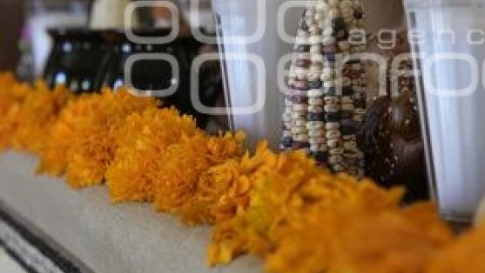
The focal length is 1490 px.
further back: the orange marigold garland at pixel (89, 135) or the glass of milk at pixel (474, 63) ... the orange marigold garland
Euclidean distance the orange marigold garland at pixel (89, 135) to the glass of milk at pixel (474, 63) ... 12.3 inches
